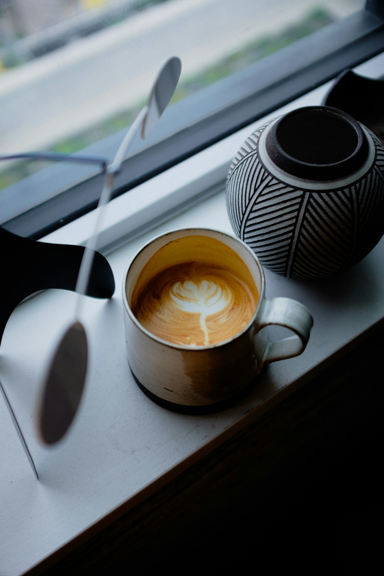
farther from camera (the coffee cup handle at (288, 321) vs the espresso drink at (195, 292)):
espresso drink
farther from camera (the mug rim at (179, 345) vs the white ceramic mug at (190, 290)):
white ceramic mug
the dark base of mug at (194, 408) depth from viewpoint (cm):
49
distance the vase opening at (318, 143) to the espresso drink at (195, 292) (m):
0.13
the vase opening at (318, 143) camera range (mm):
533
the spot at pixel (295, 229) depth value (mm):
484
